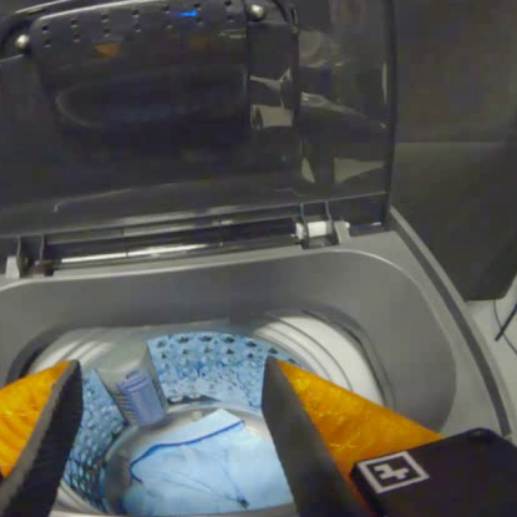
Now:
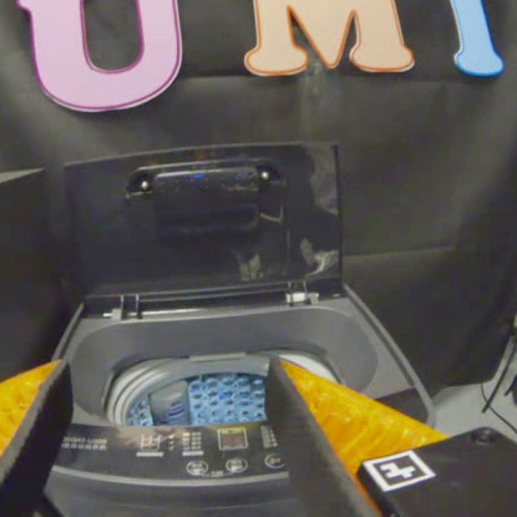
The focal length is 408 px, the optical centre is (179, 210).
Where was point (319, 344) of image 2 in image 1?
[340, 307]
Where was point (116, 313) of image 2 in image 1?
[13, 265]
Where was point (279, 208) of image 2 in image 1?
[284, 72]
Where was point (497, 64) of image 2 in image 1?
out of view
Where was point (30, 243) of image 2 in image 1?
out of view
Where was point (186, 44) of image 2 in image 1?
out of view
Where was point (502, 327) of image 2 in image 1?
out of view
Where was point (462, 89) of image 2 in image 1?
out of view
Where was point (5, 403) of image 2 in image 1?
on the gripper
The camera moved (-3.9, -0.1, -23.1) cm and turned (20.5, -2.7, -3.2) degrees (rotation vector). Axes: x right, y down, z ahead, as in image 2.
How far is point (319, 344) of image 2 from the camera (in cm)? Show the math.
Same point in image 1: (340, 307)
Lens distortion: too large to triangulate
Estimated depth: about 47.8 cm
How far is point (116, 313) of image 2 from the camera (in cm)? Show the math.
Same point in image 1: (13, 265)
Lens distortion: too large to triangulate
Estimated depth: about 50.8 cm
